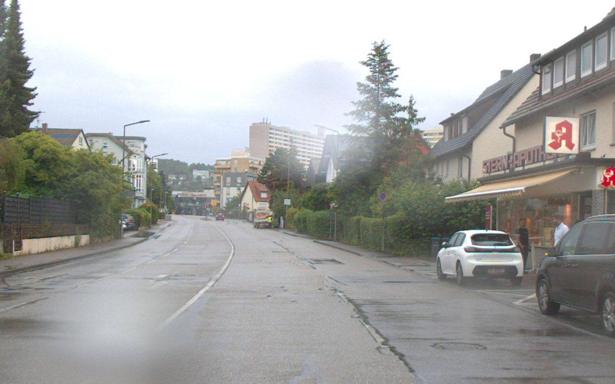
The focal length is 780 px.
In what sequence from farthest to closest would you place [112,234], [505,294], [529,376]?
[112,234] > [505,294] > [529,376]

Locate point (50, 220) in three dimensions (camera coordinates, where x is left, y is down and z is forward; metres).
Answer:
(12.75, 1.38, 38.45)

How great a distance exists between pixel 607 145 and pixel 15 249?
22.7 m

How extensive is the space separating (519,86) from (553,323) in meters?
32.8

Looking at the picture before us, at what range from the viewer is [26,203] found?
3561 centimetres

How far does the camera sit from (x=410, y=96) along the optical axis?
199ft

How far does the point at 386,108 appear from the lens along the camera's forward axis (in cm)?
5681

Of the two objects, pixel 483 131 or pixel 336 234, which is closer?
pixel 483 131

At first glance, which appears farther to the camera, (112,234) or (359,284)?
(112,234)

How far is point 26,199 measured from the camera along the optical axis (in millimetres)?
35614

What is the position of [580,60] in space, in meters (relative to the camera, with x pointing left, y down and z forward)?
(-10.33, -4.74, 29.64)

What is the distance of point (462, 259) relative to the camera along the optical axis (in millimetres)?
20835

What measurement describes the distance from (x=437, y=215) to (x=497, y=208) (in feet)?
21.9

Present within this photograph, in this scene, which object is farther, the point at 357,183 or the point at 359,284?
the point at 357,183

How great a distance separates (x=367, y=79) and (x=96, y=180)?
22.6 metres

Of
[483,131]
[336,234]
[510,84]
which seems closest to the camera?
[483,131]

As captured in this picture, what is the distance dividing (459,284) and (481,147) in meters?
23.9

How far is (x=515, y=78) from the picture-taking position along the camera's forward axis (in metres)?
46.9

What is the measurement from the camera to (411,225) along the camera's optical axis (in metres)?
38.5

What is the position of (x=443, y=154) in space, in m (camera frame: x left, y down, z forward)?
(-8.46, -2.26, 48.51)

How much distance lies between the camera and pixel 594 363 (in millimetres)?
8890

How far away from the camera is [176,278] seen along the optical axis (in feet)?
72.1

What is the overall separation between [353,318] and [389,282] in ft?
26.1
